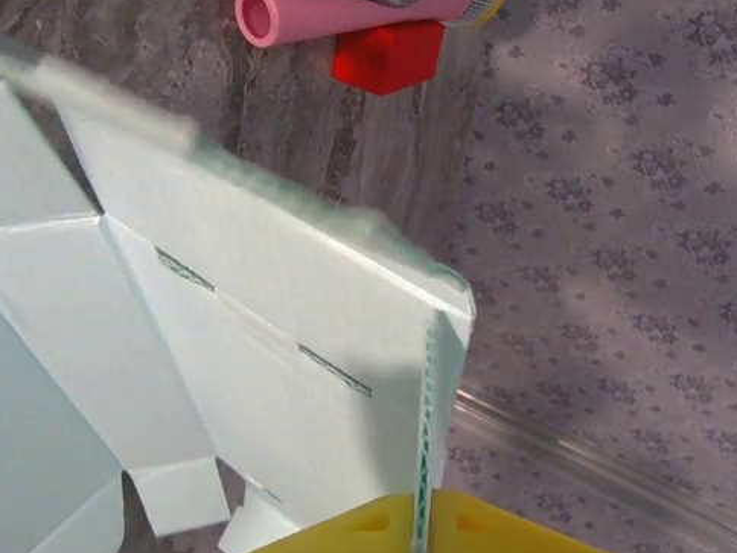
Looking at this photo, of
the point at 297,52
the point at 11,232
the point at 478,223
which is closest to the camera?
the point at 11,232

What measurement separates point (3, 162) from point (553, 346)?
64.4cm

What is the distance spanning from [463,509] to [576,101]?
491 mm

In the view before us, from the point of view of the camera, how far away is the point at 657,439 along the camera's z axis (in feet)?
2.300

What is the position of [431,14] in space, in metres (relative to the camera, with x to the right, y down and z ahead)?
(0.031, -0.129, 0.298)

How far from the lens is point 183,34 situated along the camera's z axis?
0.213 m

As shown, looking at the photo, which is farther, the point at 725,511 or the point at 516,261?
the point at 725,511

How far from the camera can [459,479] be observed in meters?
0.776

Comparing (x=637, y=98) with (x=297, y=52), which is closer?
(x=297, y=52)

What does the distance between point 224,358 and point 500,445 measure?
2.293ft

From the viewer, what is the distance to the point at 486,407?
82.0cm

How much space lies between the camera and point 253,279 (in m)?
0.134

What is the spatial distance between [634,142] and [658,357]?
25.4 centimetres

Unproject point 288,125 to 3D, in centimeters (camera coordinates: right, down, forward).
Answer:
(-3.7, -7.1, 28.9)

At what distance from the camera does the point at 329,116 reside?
318 mm

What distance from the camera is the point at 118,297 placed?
0.180m

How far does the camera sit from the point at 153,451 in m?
0.234

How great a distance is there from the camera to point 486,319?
0.731 meters

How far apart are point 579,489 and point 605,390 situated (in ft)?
0.518

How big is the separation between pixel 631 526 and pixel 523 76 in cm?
57.6

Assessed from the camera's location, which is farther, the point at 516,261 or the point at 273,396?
the point at 516,261

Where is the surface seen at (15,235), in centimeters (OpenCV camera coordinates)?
(-9.0, -1.0, 15.9)

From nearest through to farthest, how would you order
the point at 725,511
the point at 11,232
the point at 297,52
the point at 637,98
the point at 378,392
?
the point at 378,392, the point at 11,232, the point at 297,52, the point at 637,98, the point at 725,511
